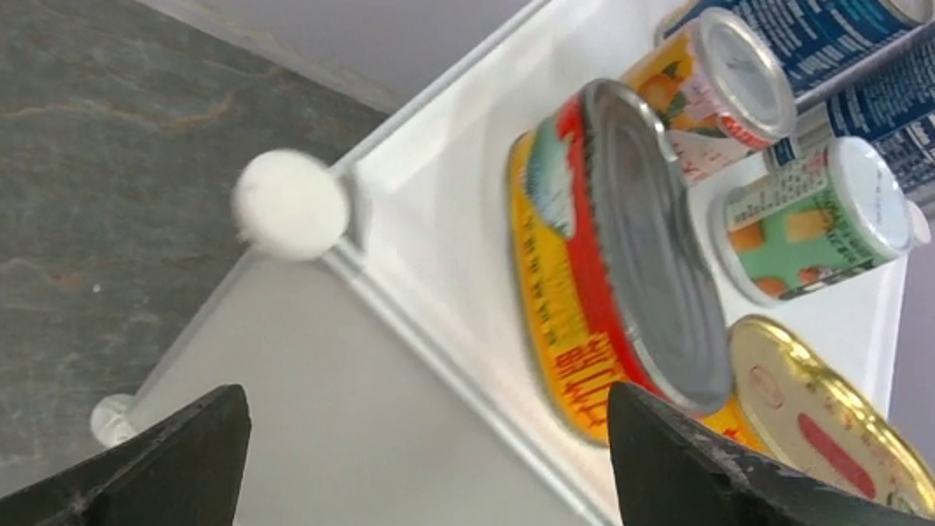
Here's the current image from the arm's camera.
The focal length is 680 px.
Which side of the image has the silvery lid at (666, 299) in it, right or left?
right
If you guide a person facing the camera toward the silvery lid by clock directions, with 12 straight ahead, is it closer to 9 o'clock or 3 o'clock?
9 o'clock
